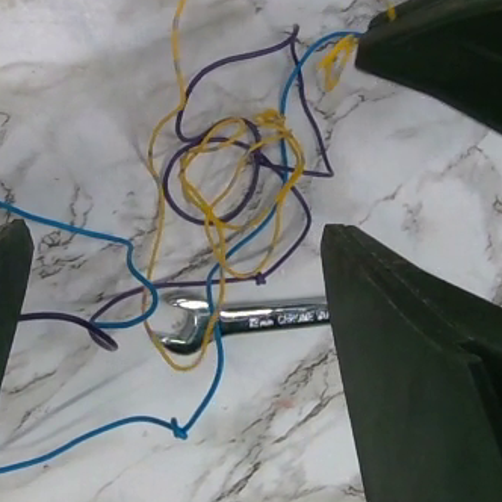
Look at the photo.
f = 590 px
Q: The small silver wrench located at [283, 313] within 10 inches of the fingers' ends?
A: Yes
